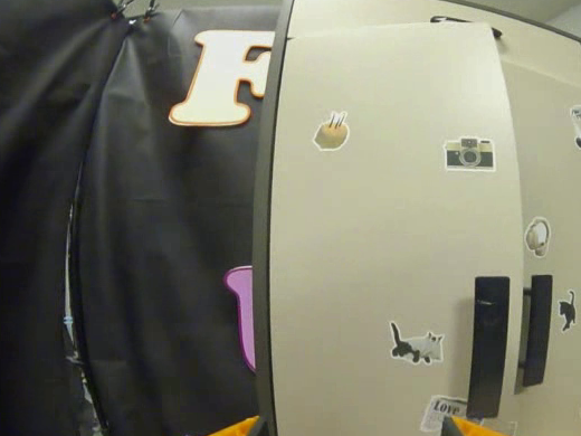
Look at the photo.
**Question:** How far are the pale cabinet seen at (x=314, y=8) and point (x=213, y=342) from each other?
**Answer:** approximately 0.691m

**Question:** How far are point (x=344, y=348) and point (x=189, y=138) from each other?
**Answer:** approximately 0.604m

**Question:** How far are point (x=87, y=115) and point (x=115, y=116) from each other?
**Answer:** approximately 0.071m

**Question:** How far are point (x=287, y=371) and point (x=224, y=409) from each other?
**Answer:** approximately 0.449m

**Question:** Depth to the pale cabinet seen at (x=314, y=8), please.
**Answer:** approximately 0.430m

**Question:** What distance is point (x=213, y=342) from the camera at?
**Answer:** approximately 0.673m

**Question:** Can you see whether point (x=224, y=409) or point (x=287, y=371) is farther from the camera?
**Answer:** point (x=224, y=409)

